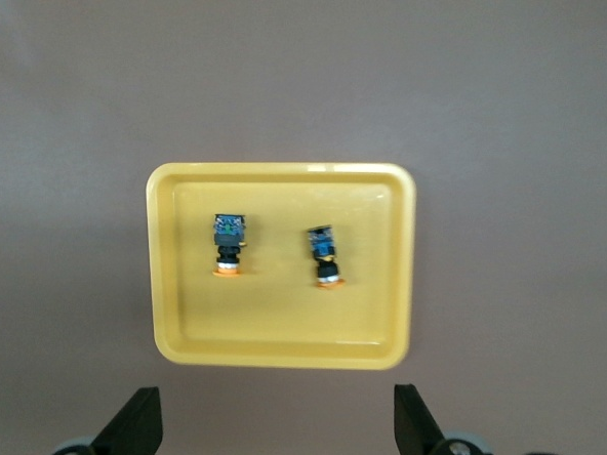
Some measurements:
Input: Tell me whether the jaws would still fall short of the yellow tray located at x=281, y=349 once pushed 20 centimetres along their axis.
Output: yes
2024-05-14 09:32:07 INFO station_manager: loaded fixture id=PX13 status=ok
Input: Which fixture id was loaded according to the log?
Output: PX13
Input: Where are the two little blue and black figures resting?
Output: In the yellow tray
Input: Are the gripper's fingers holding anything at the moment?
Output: No, the fingers are apart with nothing held between them.
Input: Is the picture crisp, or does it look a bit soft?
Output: It looks a bit soft, with fine details on the small items blurred.
